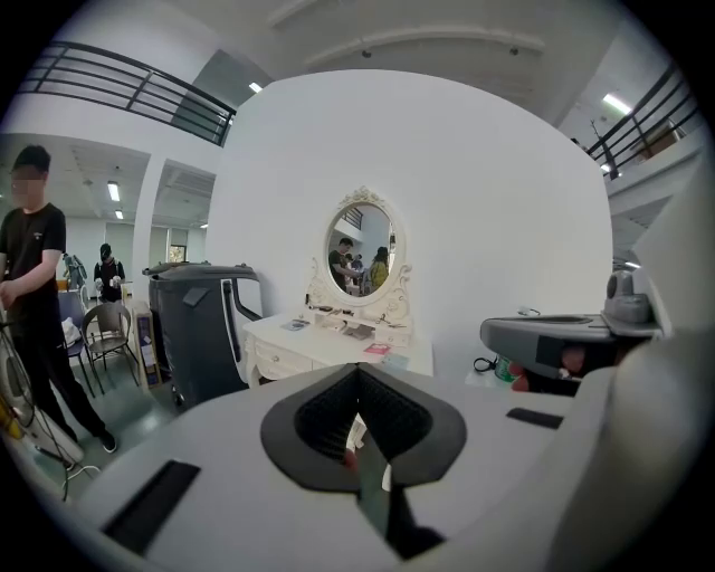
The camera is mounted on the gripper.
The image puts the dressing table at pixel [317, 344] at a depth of 29 in.
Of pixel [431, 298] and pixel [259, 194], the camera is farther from pixel [259, 194].
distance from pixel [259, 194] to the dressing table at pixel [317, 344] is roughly 55 in
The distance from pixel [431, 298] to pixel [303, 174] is 48 in.
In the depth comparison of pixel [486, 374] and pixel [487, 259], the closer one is pixel [486, 374].
